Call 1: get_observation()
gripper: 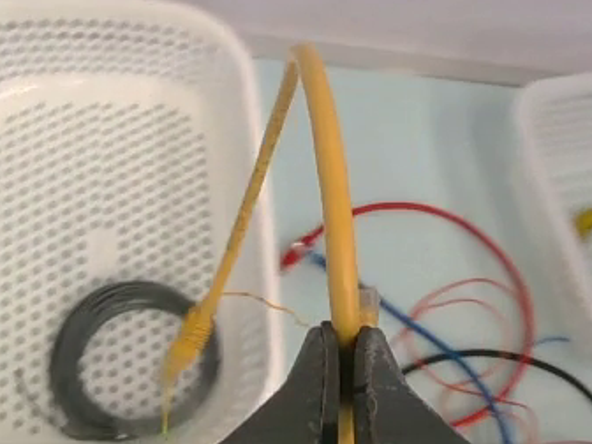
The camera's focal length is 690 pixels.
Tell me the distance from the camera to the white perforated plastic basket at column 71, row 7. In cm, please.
55 centimeters

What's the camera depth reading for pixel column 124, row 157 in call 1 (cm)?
59 centimeters

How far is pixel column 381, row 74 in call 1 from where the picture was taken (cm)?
67 centimeters

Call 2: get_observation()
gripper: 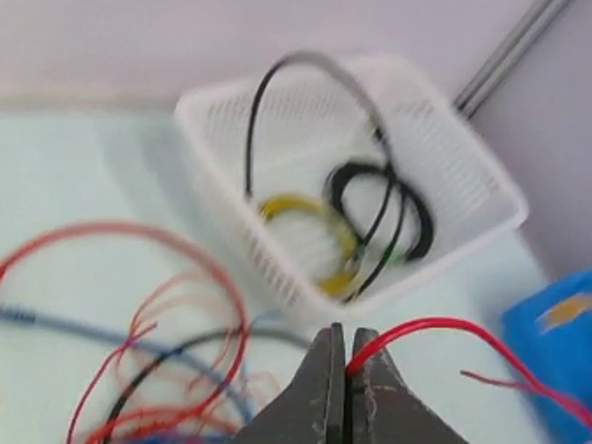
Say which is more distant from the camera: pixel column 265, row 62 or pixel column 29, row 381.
pixel column 265, row 62

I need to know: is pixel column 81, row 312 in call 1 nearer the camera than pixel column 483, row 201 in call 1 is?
yes

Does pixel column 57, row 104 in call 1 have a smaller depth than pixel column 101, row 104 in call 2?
yes

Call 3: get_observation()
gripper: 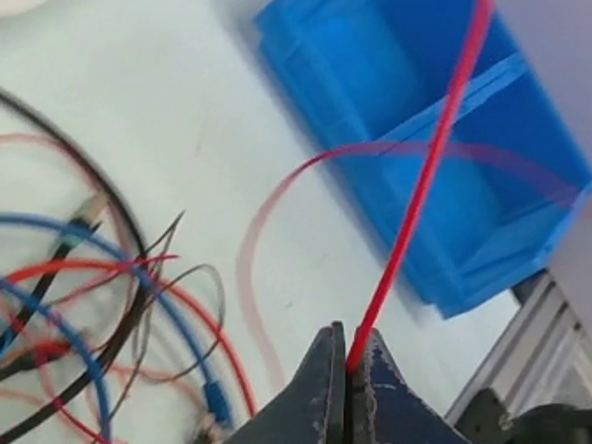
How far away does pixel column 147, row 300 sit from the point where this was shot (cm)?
43 centimeters

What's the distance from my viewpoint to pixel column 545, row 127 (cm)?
70 centimeters

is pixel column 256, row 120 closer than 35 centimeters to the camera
no

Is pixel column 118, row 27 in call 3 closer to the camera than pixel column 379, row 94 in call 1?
yes

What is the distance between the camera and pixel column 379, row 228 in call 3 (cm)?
61 centimeters

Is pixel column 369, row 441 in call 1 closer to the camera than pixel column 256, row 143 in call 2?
yes

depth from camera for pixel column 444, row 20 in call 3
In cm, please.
72 centimeters

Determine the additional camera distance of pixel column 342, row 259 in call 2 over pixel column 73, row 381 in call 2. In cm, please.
19 centimeters

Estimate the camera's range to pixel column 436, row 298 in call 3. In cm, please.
60 centimeters

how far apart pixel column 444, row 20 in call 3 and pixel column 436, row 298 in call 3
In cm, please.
31 centimeters

